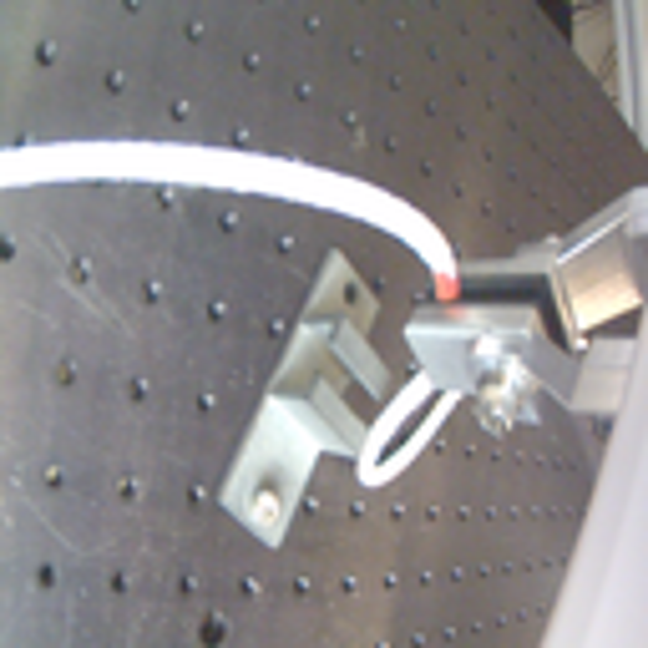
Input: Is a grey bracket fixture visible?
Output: Yep
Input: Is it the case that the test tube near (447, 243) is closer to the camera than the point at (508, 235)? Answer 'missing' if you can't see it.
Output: missing
